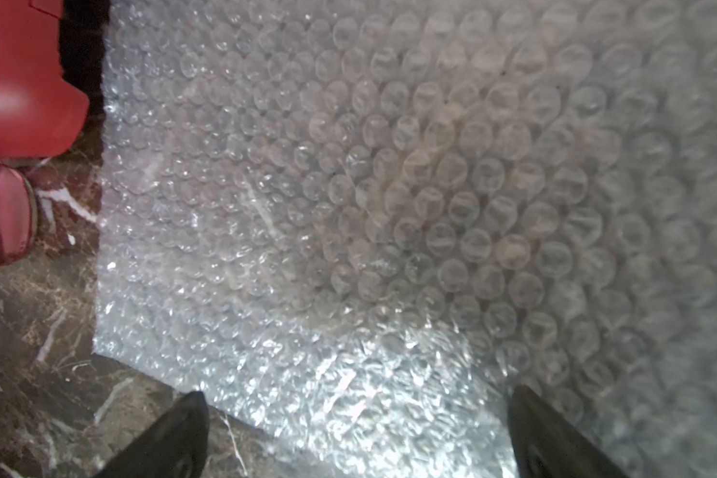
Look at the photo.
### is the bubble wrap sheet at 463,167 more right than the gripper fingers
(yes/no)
Yes

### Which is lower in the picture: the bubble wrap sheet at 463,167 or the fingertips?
The fingertips

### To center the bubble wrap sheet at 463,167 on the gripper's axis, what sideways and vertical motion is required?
Right by 3 cm, up by 6 cm

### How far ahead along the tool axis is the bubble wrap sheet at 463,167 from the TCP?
3 cm

